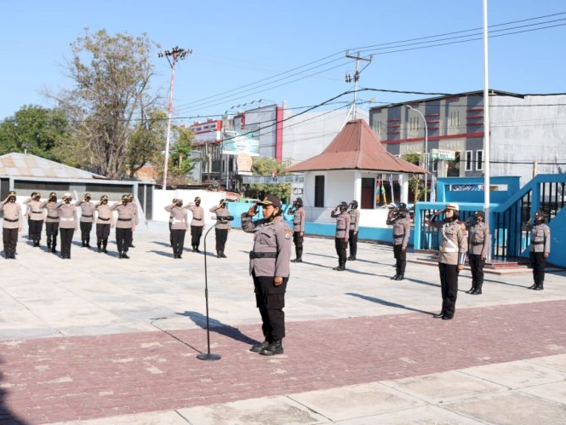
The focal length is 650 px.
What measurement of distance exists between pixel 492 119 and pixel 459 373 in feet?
173

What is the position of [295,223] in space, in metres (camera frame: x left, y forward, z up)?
(-0.37, 19.01, -0.32)

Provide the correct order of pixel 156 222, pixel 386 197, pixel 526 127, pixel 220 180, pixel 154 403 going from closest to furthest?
pixel 154 403
pixel 156 222
pixel 386 197
pixel 526 127
pixel 220 180

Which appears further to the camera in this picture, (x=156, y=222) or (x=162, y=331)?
(x=156, y=222)

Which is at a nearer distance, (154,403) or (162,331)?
(154,403)

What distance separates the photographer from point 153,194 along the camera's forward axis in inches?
1294

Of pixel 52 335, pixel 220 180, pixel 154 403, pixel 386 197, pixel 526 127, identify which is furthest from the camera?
pixel 220 180

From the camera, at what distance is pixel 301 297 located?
12.3 meters

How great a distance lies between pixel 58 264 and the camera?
16.2m

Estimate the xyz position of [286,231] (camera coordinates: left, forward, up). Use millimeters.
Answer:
(-40, 7774, -223)

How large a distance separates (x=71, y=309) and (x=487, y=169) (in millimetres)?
12830

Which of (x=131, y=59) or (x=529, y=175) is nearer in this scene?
(x=131, y=59)

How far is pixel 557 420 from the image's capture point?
18.3 ft

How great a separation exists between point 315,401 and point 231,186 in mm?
67051

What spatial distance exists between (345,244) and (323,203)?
18763mm

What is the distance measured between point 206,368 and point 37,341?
2.29 m

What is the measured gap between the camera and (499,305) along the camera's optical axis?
40.0 ft

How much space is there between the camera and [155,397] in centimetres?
581

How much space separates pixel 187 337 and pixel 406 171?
27.2 meters

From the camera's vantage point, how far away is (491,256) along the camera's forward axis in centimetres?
1913

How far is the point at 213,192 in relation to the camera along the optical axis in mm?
39830

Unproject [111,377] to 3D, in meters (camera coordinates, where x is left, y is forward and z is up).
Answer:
(1.68, 6.36, -1.61)

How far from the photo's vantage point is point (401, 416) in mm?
5597
